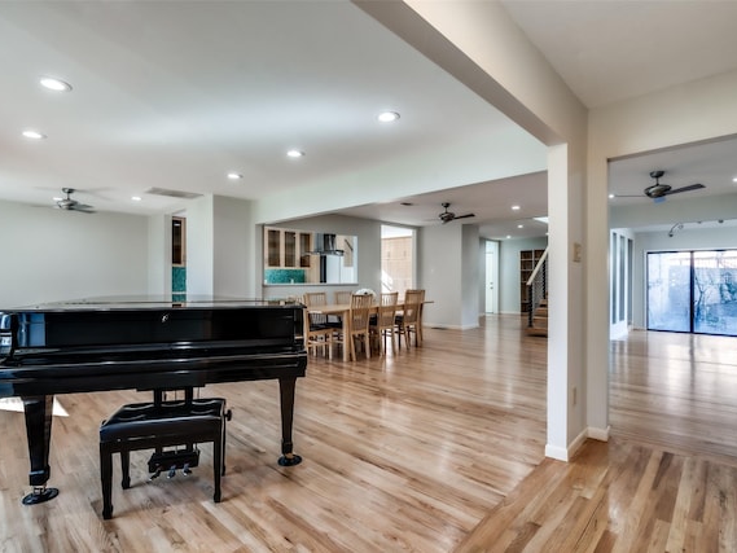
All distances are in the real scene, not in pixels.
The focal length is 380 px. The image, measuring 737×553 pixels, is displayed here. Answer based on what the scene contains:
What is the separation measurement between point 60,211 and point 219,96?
6.27 m

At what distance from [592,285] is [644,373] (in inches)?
121

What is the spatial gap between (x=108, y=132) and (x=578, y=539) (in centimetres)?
454

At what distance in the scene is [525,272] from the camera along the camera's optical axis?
11.9 meters

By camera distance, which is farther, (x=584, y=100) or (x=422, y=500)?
(x=584, y=100)

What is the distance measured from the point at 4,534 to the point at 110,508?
438 mm

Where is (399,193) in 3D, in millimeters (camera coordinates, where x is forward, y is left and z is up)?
(4522, -378, 993)

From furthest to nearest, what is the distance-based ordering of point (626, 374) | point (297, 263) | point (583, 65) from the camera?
1. point (297, 263)
2. point (626, 374)
3. point (583, 65)

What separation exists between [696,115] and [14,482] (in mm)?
4820

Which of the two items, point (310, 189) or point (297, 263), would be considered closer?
point (310, 189)

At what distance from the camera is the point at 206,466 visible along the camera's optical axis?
2.53 m

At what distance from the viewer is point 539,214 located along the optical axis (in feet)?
23.3

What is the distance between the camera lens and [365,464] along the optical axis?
8.17 feet

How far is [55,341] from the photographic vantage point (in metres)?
2.18

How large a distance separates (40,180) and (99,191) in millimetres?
700

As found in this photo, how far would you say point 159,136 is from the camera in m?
3.60

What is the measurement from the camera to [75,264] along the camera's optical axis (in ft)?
23.8

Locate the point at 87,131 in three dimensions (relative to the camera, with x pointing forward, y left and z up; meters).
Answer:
(3.47, 2.52, 1.30)

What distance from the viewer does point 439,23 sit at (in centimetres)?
141

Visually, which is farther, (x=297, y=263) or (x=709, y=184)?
(x=297, y=263)

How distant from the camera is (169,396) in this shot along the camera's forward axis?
160 inches

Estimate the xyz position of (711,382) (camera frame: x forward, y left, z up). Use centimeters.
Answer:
(442, -413, -128)

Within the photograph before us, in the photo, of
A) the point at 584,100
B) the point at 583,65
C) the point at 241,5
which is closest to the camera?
the point at 241,5
